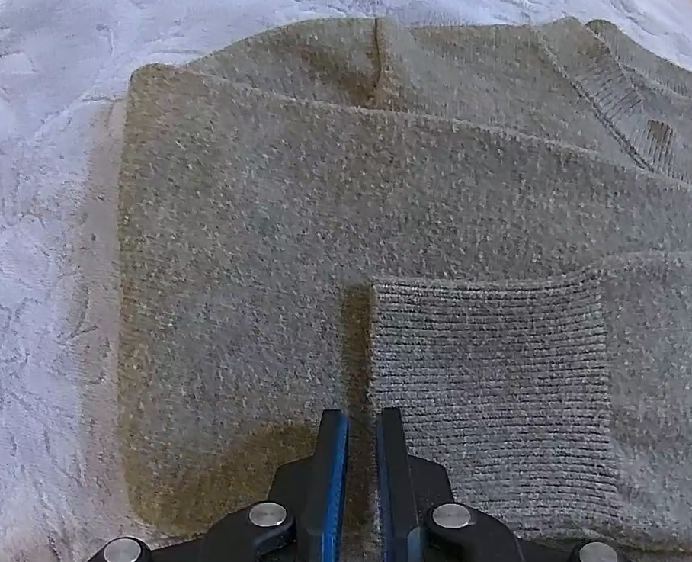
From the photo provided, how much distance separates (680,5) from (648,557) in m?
0.34

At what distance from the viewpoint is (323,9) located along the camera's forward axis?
18.6cm

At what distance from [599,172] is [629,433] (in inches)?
3.77

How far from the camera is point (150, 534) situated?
0.12 metres

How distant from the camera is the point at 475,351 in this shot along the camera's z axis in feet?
0.44

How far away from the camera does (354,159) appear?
15.2 cm

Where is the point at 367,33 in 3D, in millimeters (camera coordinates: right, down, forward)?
(8, -102, 175)

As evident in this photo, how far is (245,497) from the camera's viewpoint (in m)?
0.12

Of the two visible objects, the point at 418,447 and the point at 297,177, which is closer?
the point at 418,447

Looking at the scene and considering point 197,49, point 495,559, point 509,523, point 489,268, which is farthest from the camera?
point 197,49

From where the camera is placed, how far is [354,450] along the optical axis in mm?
123

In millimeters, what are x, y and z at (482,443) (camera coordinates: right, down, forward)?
(39, 46, 125)

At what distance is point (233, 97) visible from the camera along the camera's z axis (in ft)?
0.51

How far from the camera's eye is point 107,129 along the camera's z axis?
15.9 centimetres

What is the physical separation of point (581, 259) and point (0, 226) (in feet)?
0.71

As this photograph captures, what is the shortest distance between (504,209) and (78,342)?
0.481ft

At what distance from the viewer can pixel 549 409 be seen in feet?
0.42

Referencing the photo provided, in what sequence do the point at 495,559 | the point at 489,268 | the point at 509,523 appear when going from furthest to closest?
the point at 489,268 → the point at 509,523 → the point at 495,559

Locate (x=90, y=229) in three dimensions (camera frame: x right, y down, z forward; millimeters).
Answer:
(-88, -19, 145)

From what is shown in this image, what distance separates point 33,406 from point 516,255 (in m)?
0.17

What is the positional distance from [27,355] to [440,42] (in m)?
0.20

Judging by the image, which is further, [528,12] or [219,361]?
[528,12]

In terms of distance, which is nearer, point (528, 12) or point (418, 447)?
point (418, 447)
